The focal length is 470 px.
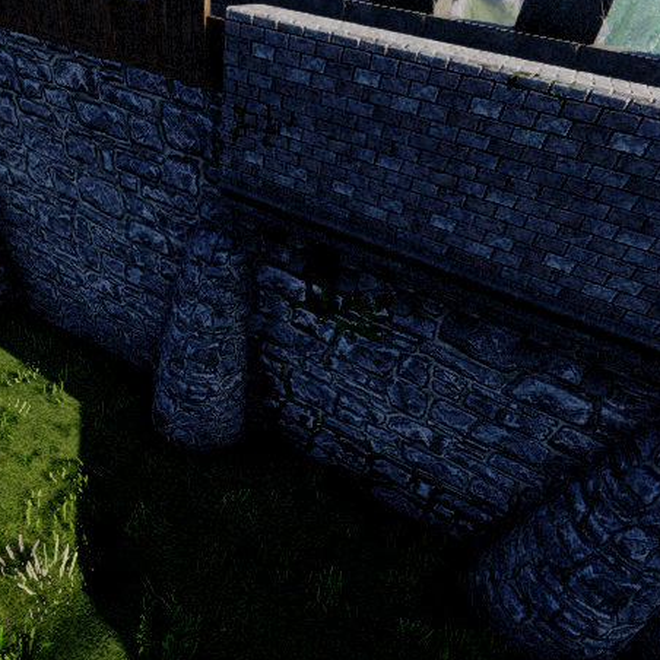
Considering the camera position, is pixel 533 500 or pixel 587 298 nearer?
pixel 587 298

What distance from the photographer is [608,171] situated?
5486mm

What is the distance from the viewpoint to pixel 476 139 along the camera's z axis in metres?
5.83

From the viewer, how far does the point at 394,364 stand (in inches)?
349

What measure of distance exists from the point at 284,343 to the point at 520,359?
4.52m

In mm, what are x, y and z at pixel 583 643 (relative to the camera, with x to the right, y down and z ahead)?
(3924, 4919, 8028)

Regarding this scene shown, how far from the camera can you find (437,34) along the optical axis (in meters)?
8.87

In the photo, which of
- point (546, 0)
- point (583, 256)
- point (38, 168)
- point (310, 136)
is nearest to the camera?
point (583, 256)

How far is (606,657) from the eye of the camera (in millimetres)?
8266

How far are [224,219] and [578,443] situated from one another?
23.7 ft

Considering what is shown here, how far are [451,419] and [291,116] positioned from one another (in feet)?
19.6

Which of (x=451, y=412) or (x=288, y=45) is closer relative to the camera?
(x=288, y=45)

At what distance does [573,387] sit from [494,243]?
2816mm

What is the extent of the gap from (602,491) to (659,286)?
11.2 ft

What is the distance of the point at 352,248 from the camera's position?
7.45 metres

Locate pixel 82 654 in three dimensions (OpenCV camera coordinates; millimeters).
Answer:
(-3675, 4792, 6707)

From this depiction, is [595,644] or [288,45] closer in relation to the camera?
[288,45]

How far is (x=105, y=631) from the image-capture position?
7126 millimetres

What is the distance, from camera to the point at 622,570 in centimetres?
742

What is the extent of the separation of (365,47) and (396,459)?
7.74 meters

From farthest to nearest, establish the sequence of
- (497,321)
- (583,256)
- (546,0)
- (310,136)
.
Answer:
(546,0), (497,321), (310,136), (583,256)

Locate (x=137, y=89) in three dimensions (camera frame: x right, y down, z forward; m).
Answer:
(-3.48, -4.34, 7.96)

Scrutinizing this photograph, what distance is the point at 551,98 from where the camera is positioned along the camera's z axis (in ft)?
17.4
